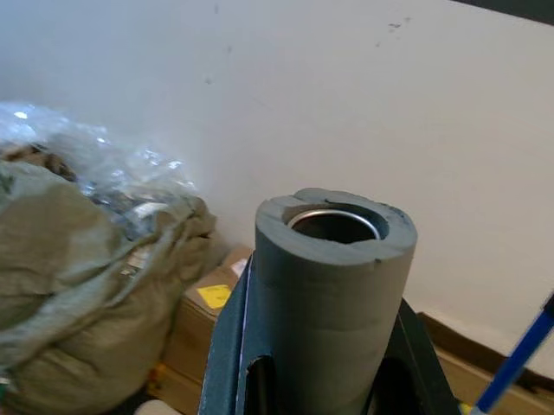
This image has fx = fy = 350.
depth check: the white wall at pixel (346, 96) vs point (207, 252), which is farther Point (207, 252) is the more distant one.
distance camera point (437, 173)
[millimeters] 830mm or so.
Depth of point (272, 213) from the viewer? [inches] 2.7in or so.
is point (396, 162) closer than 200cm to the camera Yes
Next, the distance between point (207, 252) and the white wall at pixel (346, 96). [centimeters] About 55.5cm apart.
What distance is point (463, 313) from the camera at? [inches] Approximately 34.9in.
